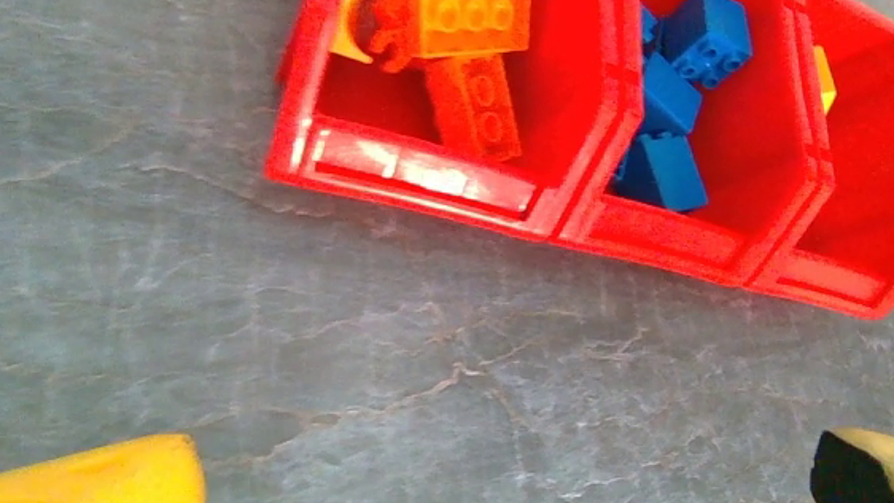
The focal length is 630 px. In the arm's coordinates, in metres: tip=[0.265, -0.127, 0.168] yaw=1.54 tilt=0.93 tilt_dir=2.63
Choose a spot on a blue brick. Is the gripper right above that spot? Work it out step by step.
Blue brick: at (705, 38)
Spot straight below the gripper: (273, 459)
Offset right in the image ≈ 0.181 m
Offset up in the image ≈ 0.203 m
Image right, in the arm's axes = (cos(yaw), sin(yaw)) = (cos(1.54), sin(1.54)) = (0.031, 1.000)
Image up, in the arm's axes = (-sin(yaw), cos(yaw)) = (-1.000, 0.031)
Move = offset right × image right + offset up × image up = 0.181 × (0.031, 1.000) + 0.203 × (-1.000, 0.031) = (-0.197, 0.187) m
New position = tip + move = (0.265, -0.127) + (-0.197, 0.187) = (0.068, 0.060) m
Length of the move = √((-0.197)² + 0.187²) = 0.272 m
Lined up (within 0.02 m)? 0.272 ≥ 0.02, so no
